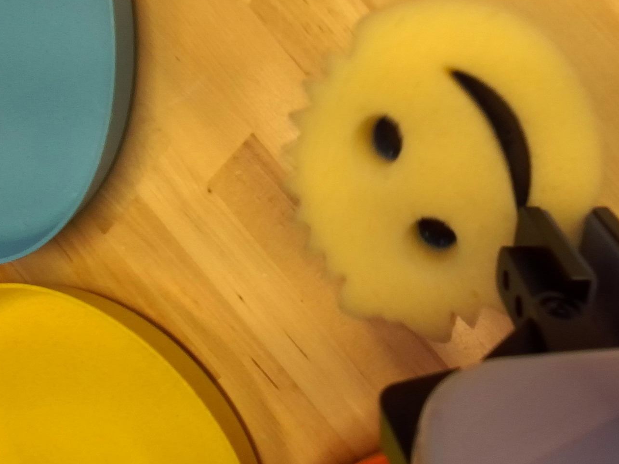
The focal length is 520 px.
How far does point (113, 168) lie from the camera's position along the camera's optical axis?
261 millimetres

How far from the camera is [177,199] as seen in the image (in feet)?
0.819

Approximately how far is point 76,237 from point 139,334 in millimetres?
65

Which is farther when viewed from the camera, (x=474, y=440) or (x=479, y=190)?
(x=479, y=190)

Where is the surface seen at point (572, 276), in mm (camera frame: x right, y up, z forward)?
(60, -10, 113)

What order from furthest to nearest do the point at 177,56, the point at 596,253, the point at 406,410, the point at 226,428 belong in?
1. the point at 226,428
2. the point at 177,56
3. the point at 596,253
4. the point at 406,410

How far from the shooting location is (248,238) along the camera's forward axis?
23.8cm

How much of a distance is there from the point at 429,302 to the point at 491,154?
5.4 cm

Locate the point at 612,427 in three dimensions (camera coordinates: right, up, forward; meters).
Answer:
(0.039, -0.025, 0.063)

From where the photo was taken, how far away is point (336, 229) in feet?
0.577

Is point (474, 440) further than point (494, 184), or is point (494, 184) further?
point (494, 184)

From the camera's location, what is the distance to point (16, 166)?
0.934ft

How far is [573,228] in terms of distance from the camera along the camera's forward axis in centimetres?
13.8

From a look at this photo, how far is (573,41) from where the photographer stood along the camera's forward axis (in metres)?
0.162

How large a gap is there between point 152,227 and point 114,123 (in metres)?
0.053

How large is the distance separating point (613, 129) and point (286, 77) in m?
0.122

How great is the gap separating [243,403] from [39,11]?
0.689 ft

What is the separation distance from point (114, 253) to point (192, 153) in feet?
0.252

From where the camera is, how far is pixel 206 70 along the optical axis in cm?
22.4

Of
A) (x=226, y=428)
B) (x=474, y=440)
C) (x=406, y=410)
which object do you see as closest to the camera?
(x=474, y=440)

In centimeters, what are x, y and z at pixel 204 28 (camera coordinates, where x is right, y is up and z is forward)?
(-4.3, 8.4, 21.9)

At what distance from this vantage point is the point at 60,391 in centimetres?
32.3

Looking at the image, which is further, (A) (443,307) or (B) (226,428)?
(B) (226,428)
